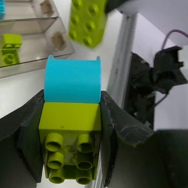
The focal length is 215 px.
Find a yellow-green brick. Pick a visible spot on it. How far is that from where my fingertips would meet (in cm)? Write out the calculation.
Where the fingertips would meet: at (73, 95), depth ~ 14.9 cm
Yellow-green brick: at (88, 6), depth ~ 18.3 cm
Forward = object depth - fingertip depth = 18.3 - 14.9 = 3.4 cm
Right of the fingertips ~ 1.1 cm
Down from the fingertips ~ -7.2 cm
Distance = sqrt(forward**2 + right**2 + down**2) = sqrt(3.4**2 + 1.1**2 + (-7.2)**2) = 8.0 cm
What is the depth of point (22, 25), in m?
0.39
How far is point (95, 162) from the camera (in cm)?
11.7
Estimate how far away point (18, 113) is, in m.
0.10
